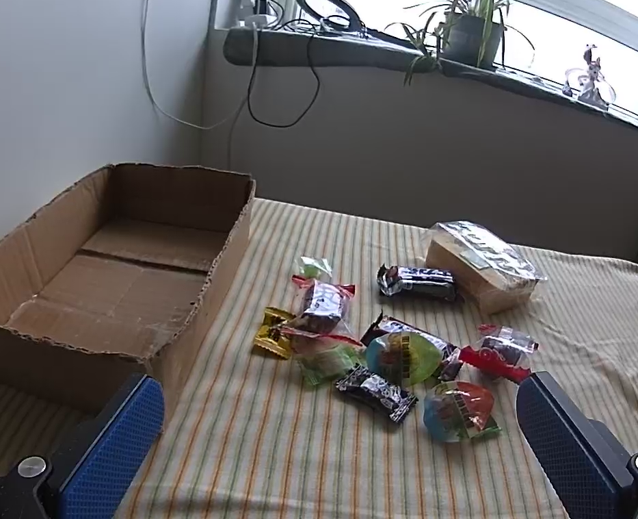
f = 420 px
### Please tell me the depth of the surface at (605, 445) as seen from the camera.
approximately 6.7 cm

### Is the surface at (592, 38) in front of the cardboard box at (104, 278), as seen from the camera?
no

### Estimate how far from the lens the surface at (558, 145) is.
approximately 78.1 cm

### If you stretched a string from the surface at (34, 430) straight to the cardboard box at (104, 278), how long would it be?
approximately 15.9 cm

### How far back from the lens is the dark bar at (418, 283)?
approximately 36.8 cm

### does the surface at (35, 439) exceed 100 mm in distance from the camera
yes

